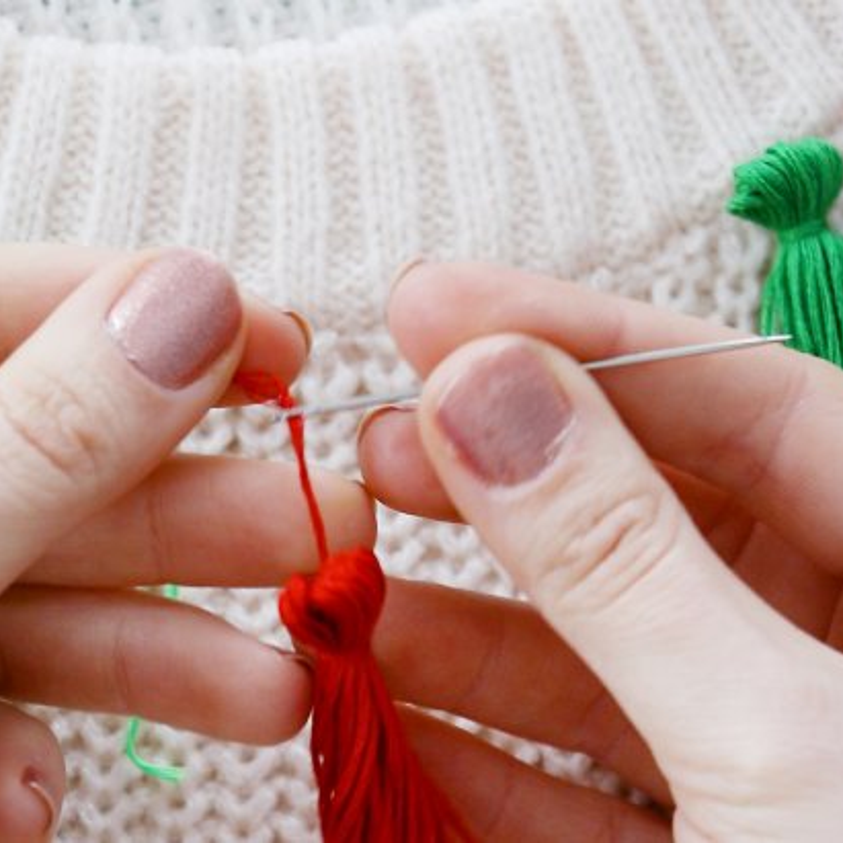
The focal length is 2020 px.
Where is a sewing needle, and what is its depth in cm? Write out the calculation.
Location: (589, 368)
Edges: (277, 417), (790, 335)
Size in the image = √((790 - 277)² + (417 - 335)²) = 520 px
True size ≈ 5.3 cm
Distance from the camera = focal length · true size / size in the image = 2020 · 5.3 / 520 = 20.6 cm
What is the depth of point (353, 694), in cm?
20.9
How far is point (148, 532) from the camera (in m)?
0.222
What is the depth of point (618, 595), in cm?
19.1
